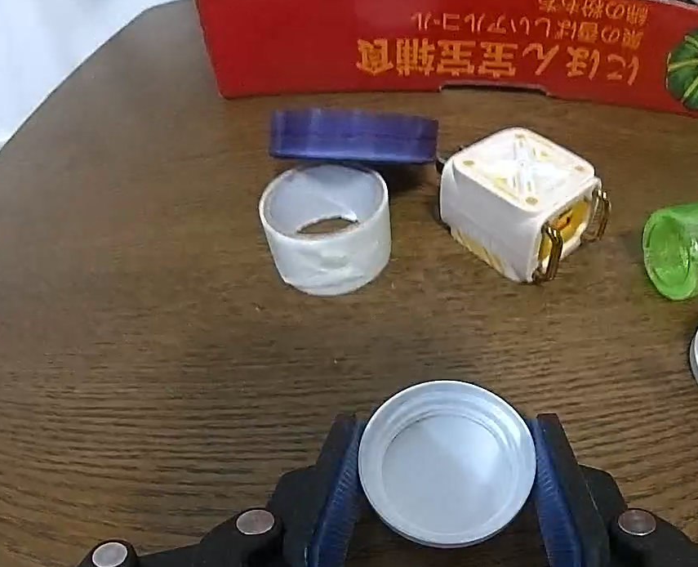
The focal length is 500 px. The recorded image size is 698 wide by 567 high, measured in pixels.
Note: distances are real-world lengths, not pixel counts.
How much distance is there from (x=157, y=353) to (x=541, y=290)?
0.436 ft

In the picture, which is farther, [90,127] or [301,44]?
[90,127]

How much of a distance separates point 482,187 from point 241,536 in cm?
12.3

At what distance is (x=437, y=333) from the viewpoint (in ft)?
0.509

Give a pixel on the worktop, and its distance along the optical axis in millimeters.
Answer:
(122, 399), 154 millimeters

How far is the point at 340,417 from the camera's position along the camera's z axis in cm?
11.5

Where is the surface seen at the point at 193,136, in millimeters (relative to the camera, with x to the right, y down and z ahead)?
(-87, -79, 258)

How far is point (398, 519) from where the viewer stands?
3.89 inches

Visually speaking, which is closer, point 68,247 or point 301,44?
point 68,247

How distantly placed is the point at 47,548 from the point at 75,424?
44mm

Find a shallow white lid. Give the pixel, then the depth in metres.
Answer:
[446, 462], 0.104 metres

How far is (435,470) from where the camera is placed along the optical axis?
10.4 centimetres

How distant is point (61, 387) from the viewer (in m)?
0.159

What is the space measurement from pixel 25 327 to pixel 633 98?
32.3 centimetres

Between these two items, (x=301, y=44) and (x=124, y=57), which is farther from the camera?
(x=124, y=57)

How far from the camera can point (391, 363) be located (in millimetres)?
150

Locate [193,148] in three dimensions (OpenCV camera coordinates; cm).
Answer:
(-8.4, -7.0, 25.0)

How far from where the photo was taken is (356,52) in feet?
0.811

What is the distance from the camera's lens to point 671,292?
0.473 feet
